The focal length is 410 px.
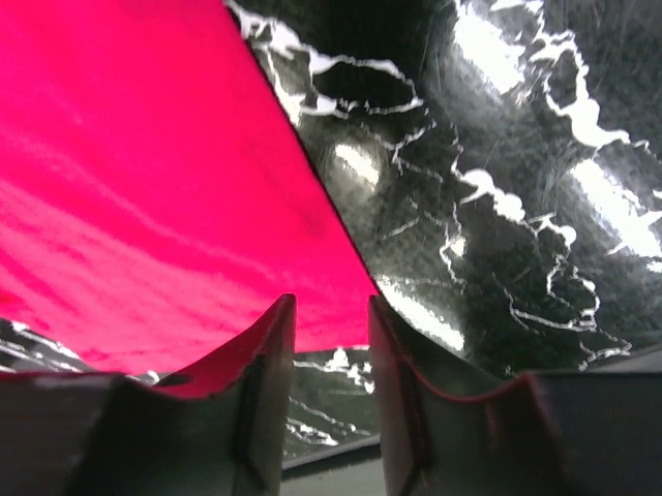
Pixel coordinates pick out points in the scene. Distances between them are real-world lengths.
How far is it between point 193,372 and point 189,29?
87mm

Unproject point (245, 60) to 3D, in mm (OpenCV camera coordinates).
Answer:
(-25, -53, 110)

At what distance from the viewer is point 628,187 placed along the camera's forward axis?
0.421 feet

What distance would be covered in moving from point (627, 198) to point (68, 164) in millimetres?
189

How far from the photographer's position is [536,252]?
0.15 meters

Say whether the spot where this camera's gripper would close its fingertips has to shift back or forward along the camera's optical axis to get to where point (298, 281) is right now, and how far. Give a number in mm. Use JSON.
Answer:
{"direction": "forward", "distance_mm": 25}

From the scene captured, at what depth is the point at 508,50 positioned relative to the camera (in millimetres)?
103

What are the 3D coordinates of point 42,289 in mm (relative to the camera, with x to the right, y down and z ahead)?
(-142, 18, 195)

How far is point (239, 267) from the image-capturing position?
0.559 feet

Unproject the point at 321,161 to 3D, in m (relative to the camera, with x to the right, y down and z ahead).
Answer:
(-0.005, -0.030, 0.133)

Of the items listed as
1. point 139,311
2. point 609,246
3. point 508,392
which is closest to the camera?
point 508,392

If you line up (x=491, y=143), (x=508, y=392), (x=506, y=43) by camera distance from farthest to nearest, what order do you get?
(x=491, y=143) → (x=506, y=43) → (x=508, y=392)

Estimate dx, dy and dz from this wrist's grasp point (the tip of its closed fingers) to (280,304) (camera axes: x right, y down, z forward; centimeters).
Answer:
(-1.6, -0.2, -1.5)

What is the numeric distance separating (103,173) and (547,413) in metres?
0.15

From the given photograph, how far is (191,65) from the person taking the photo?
11.2cm

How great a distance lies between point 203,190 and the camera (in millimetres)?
143

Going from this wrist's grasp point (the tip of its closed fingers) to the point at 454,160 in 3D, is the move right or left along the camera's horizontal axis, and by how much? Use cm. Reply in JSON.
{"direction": "right", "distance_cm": 3.9}

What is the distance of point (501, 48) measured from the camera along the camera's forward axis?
10.3cm

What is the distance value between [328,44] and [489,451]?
10.1 centimetres

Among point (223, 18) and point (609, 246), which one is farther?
point (609, 246)

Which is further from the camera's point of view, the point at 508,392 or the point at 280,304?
the point at 280,304

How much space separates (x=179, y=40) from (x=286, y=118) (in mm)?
35

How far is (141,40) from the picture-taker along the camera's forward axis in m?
0.11

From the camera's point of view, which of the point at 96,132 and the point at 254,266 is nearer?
the point at 96,132

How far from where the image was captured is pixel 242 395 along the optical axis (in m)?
0.07

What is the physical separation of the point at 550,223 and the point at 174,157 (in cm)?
13.1

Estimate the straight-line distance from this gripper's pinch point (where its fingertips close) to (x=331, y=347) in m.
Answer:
0.07
